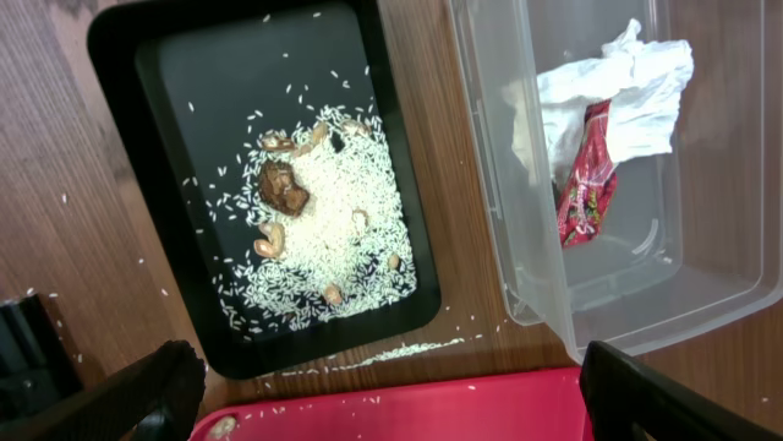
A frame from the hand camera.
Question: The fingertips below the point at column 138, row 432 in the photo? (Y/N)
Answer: N.

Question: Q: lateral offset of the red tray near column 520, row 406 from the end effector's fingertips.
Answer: Right 13.1 cm.

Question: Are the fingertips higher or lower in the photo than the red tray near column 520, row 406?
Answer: Higher.

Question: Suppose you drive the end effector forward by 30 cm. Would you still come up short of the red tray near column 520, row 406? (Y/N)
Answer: N.

